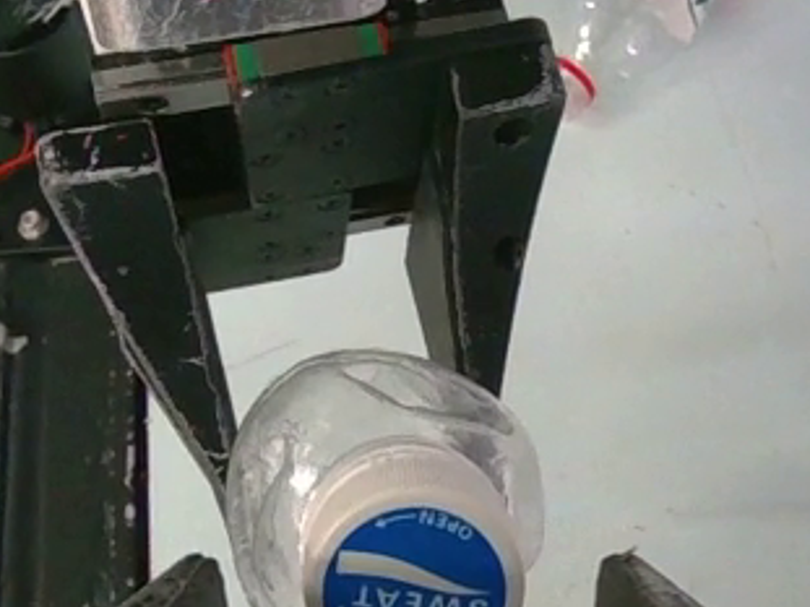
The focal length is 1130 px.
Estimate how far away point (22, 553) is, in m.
0.493
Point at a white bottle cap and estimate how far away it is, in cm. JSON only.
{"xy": [415, 577], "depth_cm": 14.7}
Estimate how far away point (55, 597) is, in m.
0.486
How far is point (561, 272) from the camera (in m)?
0.555
